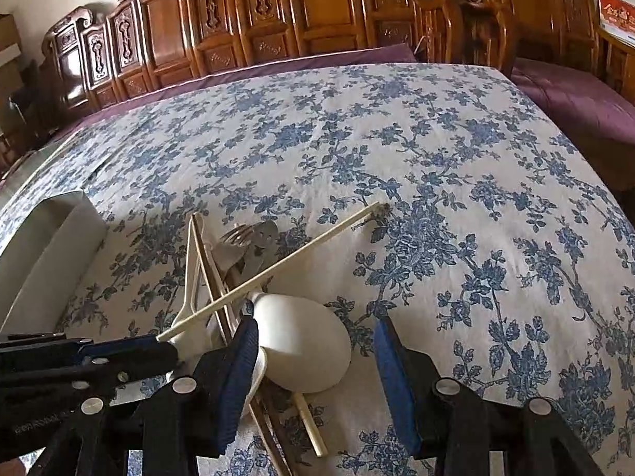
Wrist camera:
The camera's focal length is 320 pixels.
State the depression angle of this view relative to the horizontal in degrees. 45 degrees
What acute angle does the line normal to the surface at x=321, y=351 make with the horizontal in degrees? 59 degrees
